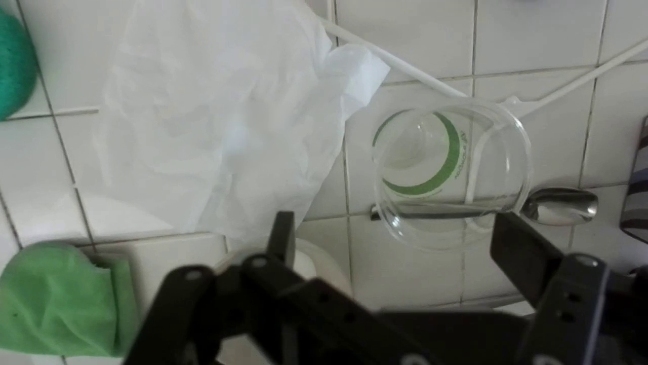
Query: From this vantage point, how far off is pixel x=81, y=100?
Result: 28.3 centimeters from the camera.
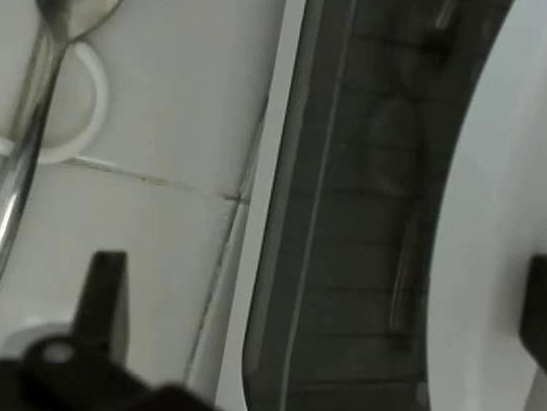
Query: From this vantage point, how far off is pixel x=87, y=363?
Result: 11.1 centimeters from the camera.
